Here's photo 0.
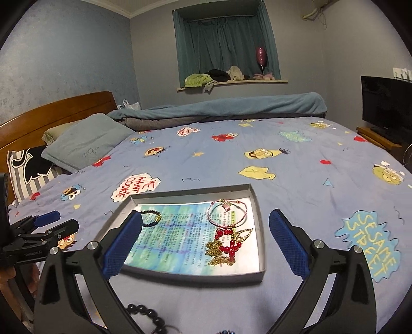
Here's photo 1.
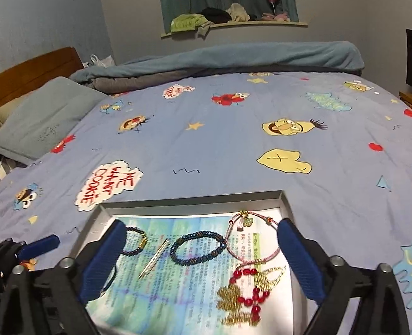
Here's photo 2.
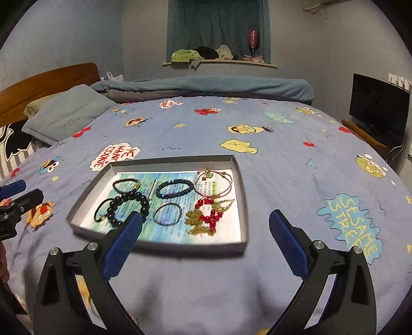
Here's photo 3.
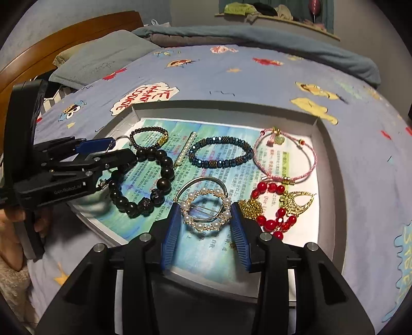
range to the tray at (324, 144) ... 13.2 cm.
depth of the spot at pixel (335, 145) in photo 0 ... 46.2 cm.
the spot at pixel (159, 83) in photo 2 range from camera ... 104.8 cm.
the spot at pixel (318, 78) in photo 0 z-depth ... 160.3 cm.
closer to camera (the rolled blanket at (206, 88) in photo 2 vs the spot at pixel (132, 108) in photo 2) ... The spot at pixel (132, 108) in photo 2.
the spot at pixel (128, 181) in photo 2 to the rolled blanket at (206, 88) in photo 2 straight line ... 94.8 cm.
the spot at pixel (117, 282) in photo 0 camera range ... 17.7 cm.
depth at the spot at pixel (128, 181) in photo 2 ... 32.1 cm.
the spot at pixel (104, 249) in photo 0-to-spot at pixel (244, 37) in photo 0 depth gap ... 196.6 cm.
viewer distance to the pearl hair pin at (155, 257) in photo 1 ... 23.2 cm.
